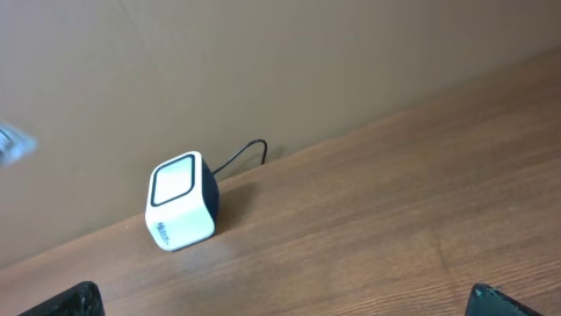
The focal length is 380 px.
Q1. What's the approach-axis offset to the white barcode scanner located at 184,187 from the fingertips? Answer in inches. Roughly is fine. Write numbers in words.
A1. Fifteen inches.

Q2. Does aligning the hand with the white barcode scanner located at 184,187 involve moving right? Return a boolean.
A2. False

